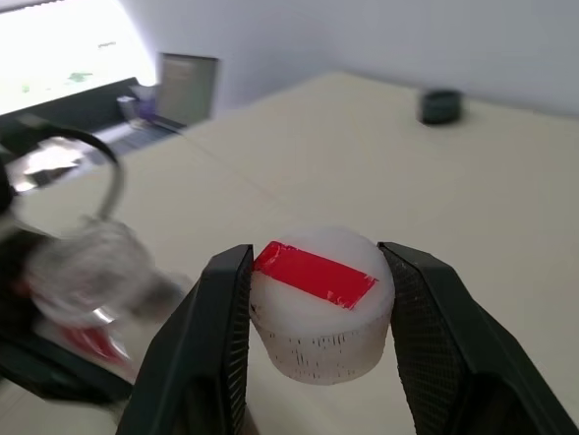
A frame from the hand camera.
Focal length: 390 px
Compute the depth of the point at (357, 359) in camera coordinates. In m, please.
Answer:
0.085 m.
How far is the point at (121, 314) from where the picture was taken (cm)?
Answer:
13.3 cm.
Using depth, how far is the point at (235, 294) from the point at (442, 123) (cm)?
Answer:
57.2 cm.
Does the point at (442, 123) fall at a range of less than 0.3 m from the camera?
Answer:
No.
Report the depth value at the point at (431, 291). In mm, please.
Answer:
71 mm.
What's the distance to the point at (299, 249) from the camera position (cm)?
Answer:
9.2 cm.
